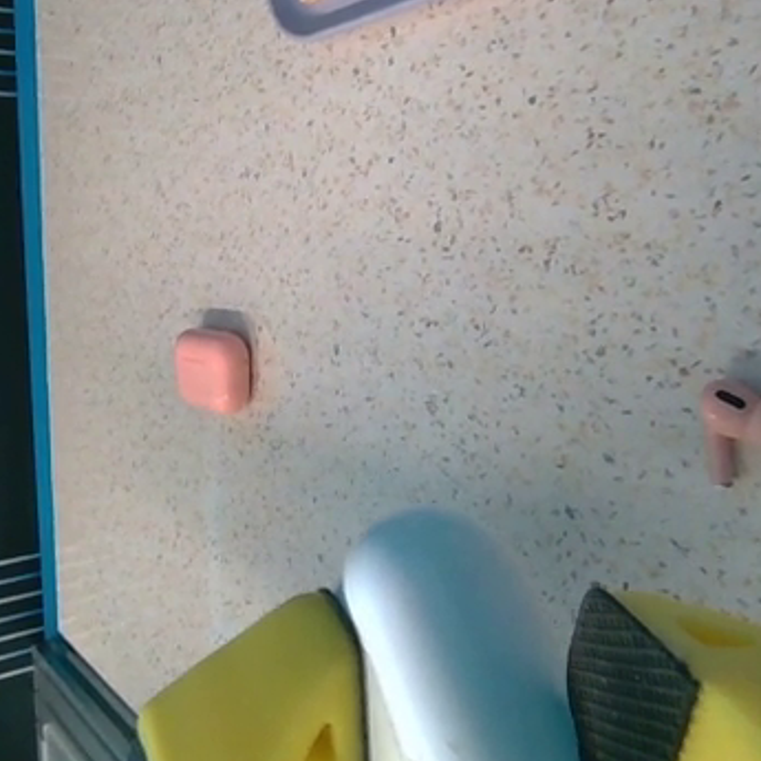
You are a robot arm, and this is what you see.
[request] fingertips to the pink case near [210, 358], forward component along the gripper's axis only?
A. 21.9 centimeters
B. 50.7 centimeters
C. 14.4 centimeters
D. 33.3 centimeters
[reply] D. 33.3 centimeters
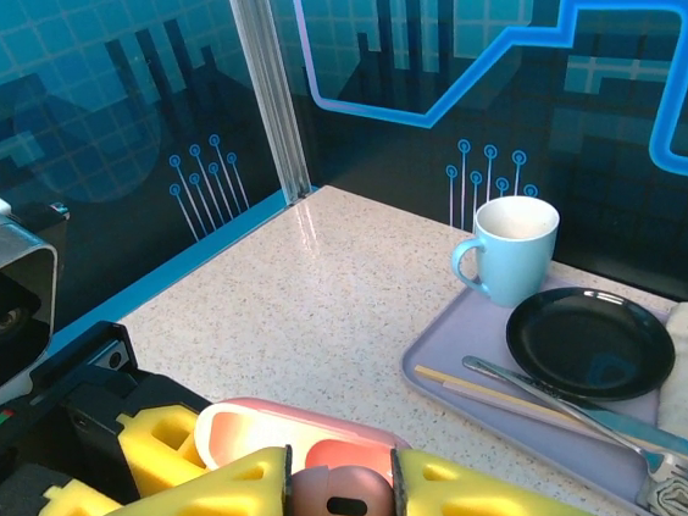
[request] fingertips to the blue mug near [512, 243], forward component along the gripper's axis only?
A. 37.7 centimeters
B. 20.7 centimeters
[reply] A. 37.7 centimeters
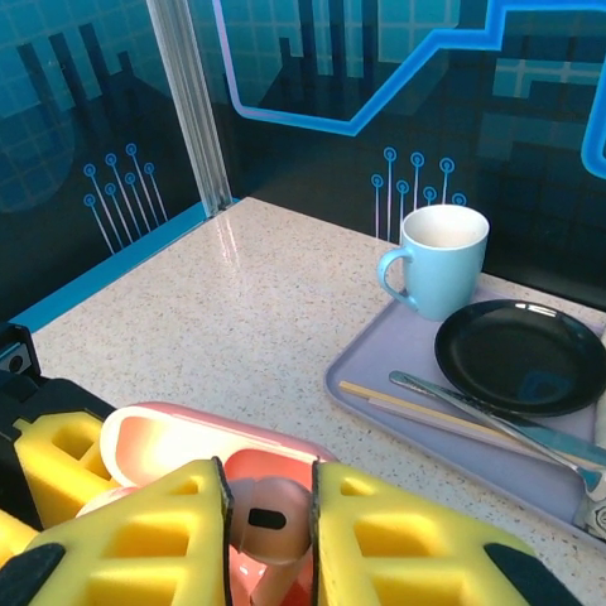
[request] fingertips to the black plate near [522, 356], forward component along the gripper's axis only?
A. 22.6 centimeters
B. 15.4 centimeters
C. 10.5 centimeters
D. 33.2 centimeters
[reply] D. 33.2 centimeters
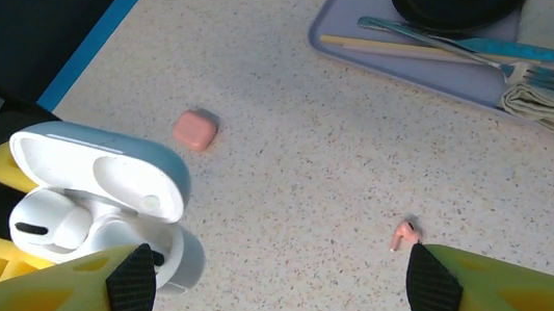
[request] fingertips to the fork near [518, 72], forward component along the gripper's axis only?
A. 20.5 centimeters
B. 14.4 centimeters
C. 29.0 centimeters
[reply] C. 29.0 centimeters
